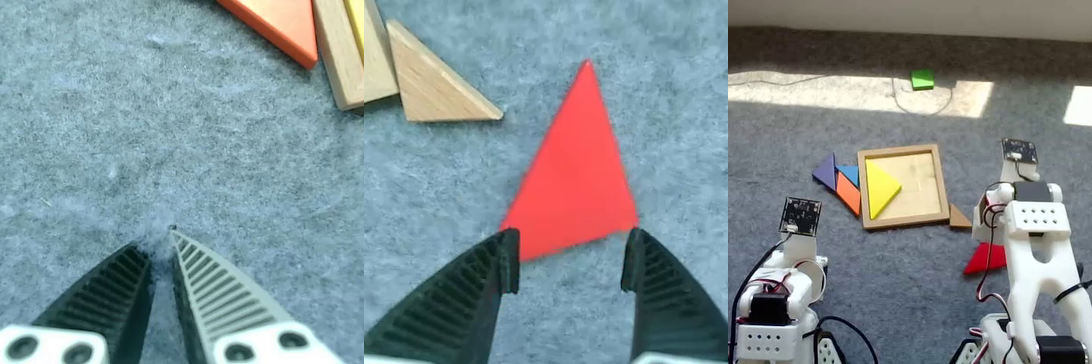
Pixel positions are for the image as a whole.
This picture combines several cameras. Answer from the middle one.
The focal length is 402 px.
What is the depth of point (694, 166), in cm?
15.7
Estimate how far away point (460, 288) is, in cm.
9.8
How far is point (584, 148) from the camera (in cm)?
15.2
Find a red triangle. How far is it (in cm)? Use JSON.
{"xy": [575, 174], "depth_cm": 15.5}
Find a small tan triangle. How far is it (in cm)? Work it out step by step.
Location: (433, 84)
Opposite edges: (405, 115), (447, 65)
Span in pixels = √((447 - 405)² + (115 - 65)²) = 65 px
Physical span ≈ 2.4 cm
Distance from the camera = focal length × physical span / span in pixels = 402 × 2.4 / 65 = 14.8 cm
